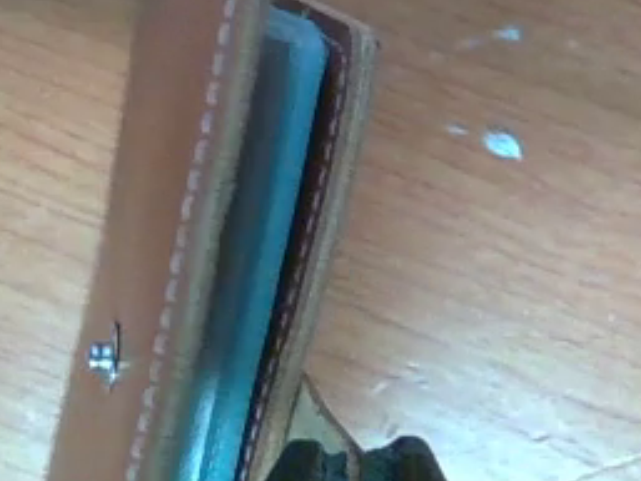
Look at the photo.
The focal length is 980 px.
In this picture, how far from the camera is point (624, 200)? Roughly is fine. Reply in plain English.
Maybe 157mm.

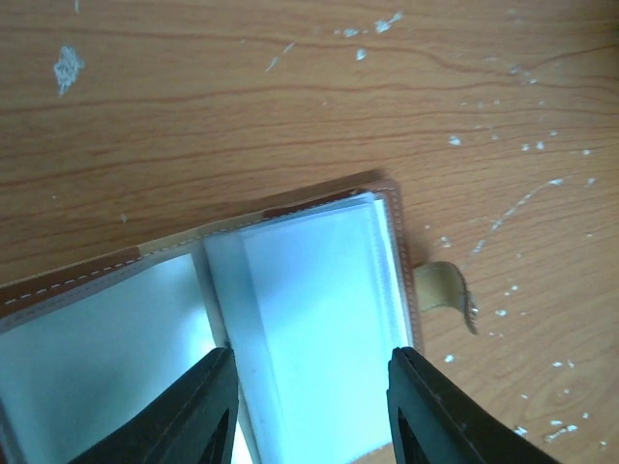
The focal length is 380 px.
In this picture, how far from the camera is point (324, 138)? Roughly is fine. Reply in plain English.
Maybe 143mm.

